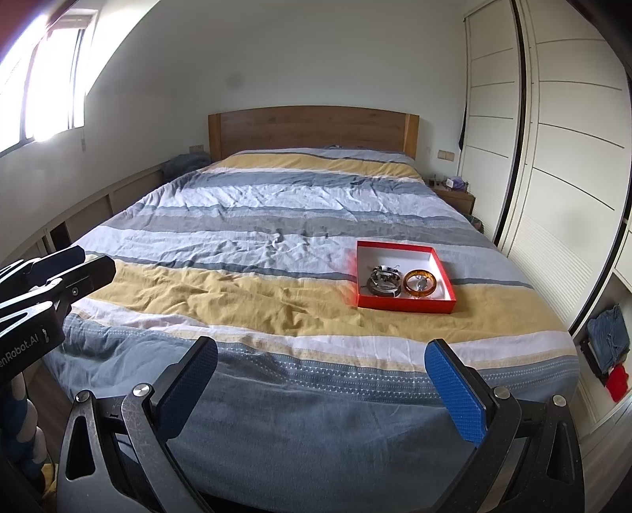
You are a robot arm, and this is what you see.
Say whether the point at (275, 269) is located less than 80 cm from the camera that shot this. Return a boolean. True
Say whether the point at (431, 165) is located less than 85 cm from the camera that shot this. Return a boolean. False
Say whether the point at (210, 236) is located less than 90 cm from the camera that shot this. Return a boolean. True
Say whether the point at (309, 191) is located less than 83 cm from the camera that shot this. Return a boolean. False
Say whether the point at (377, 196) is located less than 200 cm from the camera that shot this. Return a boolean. True
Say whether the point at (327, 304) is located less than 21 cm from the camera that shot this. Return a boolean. False
